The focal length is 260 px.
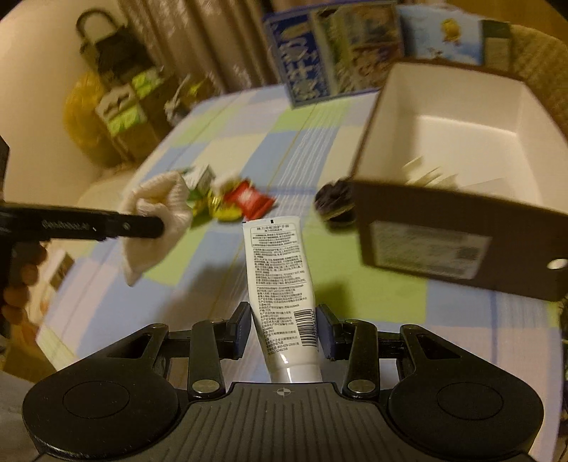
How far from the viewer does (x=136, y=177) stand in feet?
1.942

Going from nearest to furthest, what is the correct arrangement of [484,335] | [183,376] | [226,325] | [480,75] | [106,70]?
[226,325] < [484,335] < [183,376] < [480,75] < [106,70]

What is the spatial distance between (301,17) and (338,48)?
10.1 cm

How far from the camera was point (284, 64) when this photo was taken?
0.462m

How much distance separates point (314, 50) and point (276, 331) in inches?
21.26

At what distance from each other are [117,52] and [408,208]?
7.265 feet

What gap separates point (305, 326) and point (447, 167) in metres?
0.327

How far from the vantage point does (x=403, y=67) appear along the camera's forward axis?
1.123ft

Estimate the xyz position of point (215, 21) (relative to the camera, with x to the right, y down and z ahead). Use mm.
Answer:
(-421, -1407, 1188)

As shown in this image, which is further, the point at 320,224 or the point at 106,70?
the point at 106,70

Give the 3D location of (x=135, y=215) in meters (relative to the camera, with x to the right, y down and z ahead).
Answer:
(-0.122, -0.025, 0.196)

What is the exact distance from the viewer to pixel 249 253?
0.547ft

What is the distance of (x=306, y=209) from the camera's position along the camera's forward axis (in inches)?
13.74

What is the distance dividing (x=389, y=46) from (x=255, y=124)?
13.83 inches

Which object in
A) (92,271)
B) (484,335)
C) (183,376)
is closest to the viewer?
(484,335)

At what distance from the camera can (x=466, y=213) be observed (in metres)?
0.155

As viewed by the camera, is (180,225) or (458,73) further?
(458,73)

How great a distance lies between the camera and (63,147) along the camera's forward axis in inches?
48.55

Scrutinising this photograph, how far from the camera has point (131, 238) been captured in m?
0.205

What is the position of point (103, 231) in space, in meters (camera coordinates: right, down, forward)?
(-0.123, -0.010, 0.153)

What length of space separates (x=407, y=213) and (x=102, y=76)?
80.49 inches

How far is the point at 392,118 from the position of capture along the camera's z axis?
346 mm

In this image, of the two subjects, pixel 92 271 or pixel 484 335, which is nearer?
pixel 484 335
